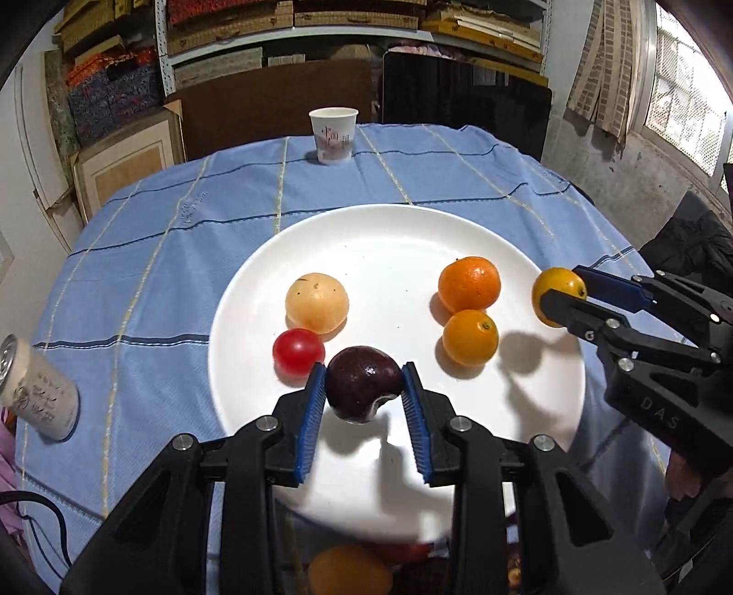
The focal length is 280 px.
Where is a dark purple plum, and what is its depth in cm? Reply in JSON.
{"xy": [362, 382], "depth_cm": 10.6}
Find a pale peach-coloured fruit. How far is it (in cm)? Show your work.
Pixel: (317, 303)
Endpoints: (286, 293), (347, 314)
Size in the image = sqrt((347 - 286)^2 + (314 - 293)^2) = 65 px
Real size: about 4.3 cm
Distance from the camera = focal length * real size / size in the image = 280 * 4.3 / 65 = 18.5 cm
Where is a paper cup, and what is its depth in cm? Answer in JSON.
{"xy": [333, 135], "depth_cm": 35.6}
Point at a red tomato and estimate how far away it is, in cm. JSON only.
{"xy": [299, 351], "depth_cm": 15.7}
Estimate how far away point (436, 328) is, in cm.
20.1
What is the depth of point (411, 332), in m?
0.199
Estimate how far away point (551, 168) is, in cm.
129.9
